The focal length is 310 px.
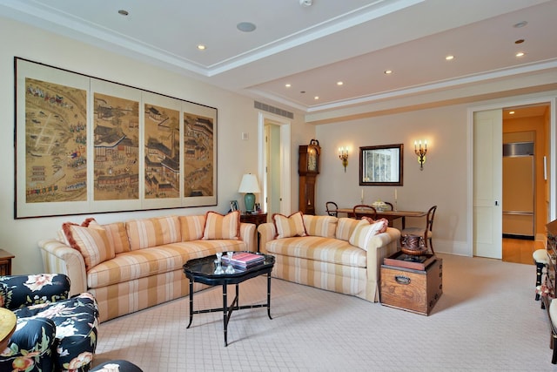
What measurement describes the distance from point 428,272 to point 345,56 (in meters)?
2.61

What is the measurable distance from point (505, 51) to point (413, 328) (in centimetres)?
359

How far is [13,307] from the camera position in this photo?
84.7 inches

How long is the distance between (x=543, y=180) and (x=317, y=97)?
564cm

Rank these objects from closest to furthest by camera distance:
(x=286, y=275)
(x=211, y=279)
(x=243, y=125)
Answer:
(x=211, y=279)
(x=286, y=275)
(x=243, y=125)

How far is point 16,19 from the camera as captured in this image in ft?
10.1

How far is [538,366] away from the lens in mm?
2242

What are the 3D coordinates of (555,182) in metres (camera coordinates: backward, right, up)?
(-4.87, 4.31, 0.05)

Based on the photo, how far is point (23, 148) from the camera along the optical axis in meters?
3.12

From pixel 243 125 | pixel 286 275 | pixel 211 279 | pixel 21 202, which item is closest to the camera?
pixel 211 279

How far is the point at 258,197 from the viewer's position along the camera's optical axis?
5984 mm

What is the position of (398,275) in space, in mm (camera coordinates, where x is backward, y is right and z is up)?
(-3285, 1255, -940)

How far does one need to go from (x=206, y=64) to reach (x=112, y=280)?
301cm

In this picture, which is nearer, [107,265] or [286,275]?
[107,265]

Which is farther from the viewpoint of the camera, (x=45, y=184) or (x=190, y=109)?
(x=190, y=109)

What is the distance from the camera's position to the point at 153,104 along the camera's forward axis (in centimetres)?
424

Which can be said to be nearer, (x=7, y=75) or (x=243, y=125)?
(x=7, y=75)

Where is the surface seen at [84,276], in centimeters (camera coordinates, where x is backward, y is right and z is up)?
(-284, -176, -82)

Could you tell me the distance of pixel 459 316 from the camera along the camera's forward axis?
309 cm

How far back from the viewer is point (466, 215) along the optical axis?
5691 mm

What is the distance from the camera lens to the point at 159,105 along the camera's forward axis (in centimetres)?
431

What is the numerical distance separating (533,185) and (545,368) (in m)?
6.60

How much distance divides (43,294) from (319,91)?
4927 millimetres
